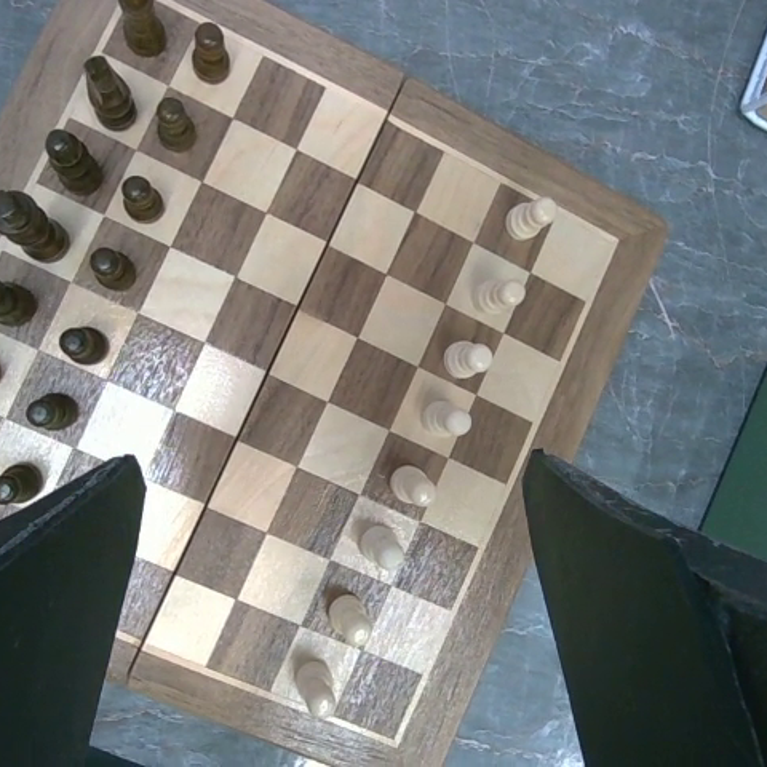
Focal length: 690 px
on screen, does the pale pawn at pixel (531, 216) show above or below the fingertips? The pale pawn at pixel (531, 216) appears above the fingertips in the picture.
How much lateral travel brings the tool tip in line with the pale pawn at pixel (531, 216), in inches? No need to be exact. Should be 3 in right.
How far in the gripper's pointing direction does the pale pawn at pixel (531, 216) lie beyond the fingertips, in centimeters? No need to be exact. About 16 cm, forward only.
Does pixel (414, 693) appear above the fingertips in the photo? No.
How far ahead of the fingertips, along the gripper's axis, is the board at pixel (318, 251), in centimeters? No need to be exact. About 15 cm along the axis.
